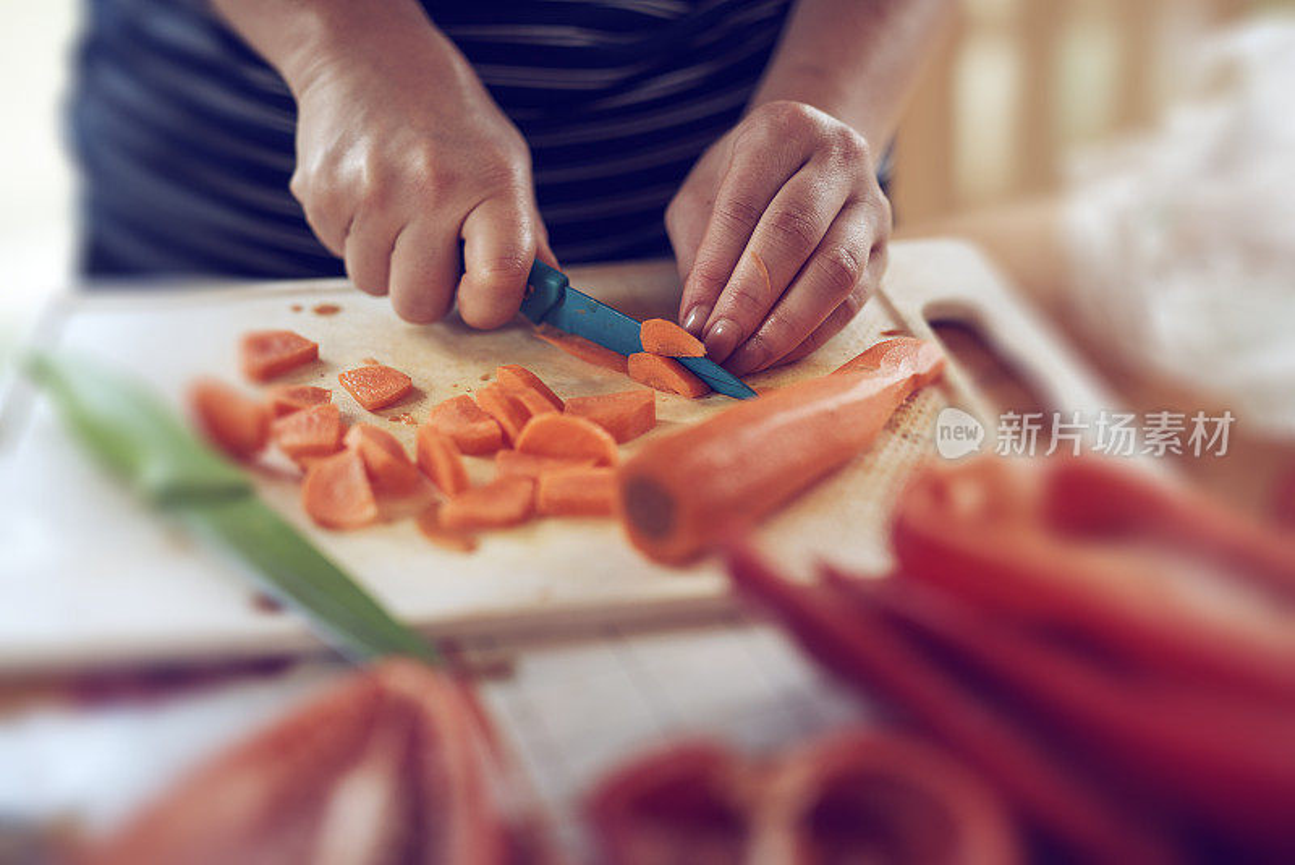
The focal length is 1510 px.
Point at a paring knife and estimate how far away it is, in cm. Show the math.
Pixel: (607, 326)
Opposite edges: (528, 281), (753, 396)
Apparent span = √((753 − 528)² + (396 − 281)²) = 253 px
Physical span ≈ 10.3 cm
Distance = focal length × physical span / apparent span = 1510 × 10.3 / 253 = 61.5 cm
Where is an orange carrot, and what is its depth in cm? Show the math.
Pixel: (760, 455)
Opposite edges: (627, 527), (941, 358)
Apparent span = √((941 − 627)² + (527 − 358)²) = 357 px
Physical span ≈ 12.1 cm
Distance = focal length × physical span / apparent span = 1510 × 12.1 / 357 = 51.2 cm
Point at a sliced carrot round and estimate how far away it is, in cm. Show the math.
Pixel: (567, 439)
Opposite edges: (522, 433), (615, 446)
Apparent span = √((615 − 522)² + (446 − 433)²) = 94 px
Physical span ≈ 3.4 cm
Distance = focal length × physical span / apparent span = 1510 × 3.4 / 94 = 54.6 cm
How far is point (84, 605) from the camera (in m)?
0.453
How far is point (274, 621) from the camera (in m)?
0.464
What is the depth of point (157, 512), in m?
0.449
